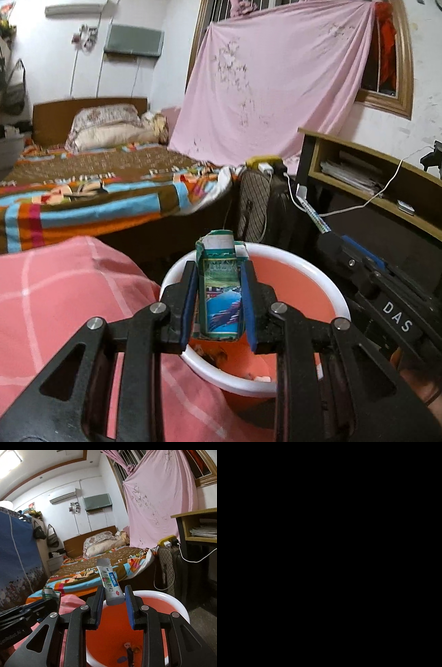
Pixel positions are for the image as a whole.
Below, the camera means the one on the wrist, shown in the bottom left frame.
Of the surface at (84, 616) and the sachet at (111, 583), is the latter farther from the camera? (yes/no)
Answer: Yes.
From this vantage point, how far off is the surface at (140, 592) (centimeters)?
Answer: Roughly 31.7 centimeters.
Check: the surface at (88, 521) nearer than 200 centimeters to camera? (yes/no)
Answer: No.
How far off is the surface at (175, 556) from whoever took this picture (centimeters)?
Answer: Roughly 57.3 centimeters.
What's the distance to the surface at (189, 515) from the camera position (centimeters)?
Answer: Roughly 34.5 centimeters.
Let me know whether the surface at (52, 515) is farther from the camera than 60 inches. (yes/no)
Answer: Yes.
